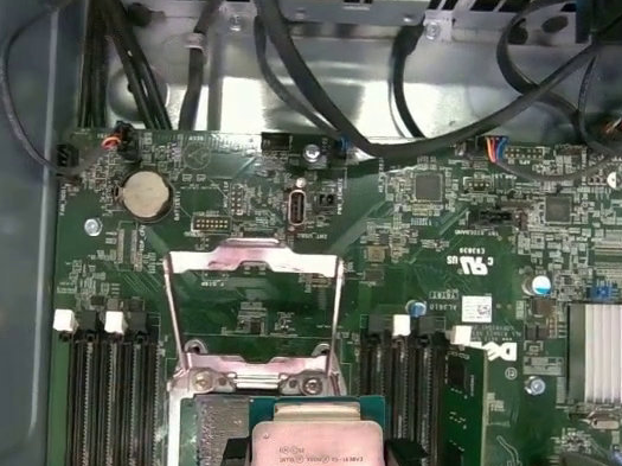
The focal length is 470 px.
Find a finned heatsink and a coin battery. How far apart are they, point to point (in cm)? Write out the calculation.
Finned heatsink: pixel (620, 350), depth: about 19.7 cm
Coin battery: pixel (142, 196), depth: about 20.0 cm
Gap across the image: about 21.3 cm
Depth gap = 20.0 - 19.7 = 0.3 cm
Straight-line distance = sqrt(gap across the image^2 + depth gap^2) = sqrt(21.3^2 + 0.3^2) = 21.3 cm
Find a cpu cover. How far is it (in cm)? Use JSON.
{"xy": [254, 254], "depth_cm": 20.2}
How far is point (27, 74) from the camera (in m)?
0.182
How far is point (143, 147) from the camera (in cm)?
20.7
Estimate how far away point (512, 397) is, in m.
0.204
